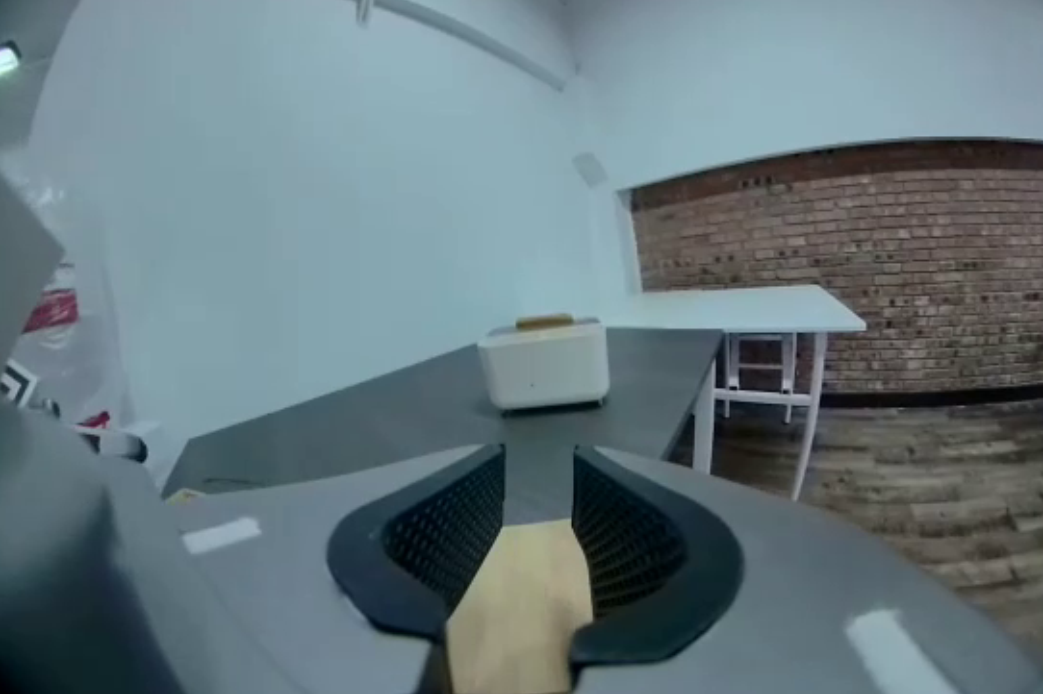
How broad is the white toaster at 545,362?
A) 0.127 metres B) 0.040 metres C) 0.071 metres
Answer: A
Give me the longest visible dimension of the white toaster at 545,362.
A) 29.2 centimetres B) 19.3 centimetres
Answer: B
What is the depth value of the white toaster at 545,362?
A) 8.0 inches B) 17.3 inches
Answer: B
